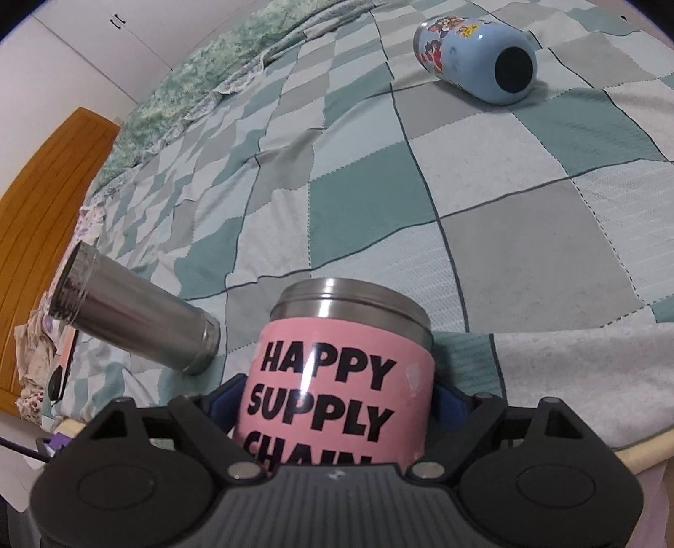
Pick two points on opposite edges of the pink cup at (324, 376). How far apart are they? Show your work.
True size ≈ 6.4 cm
Edge pixels: (250, 367), (431, 391)
Size in the image = sqrt((431 - 250)^2 + (391 - 367)^2) = 183 px
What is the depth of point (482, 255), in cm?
16.8
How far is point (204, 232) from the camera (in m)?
0.361
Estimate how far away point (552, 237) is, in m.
0.147
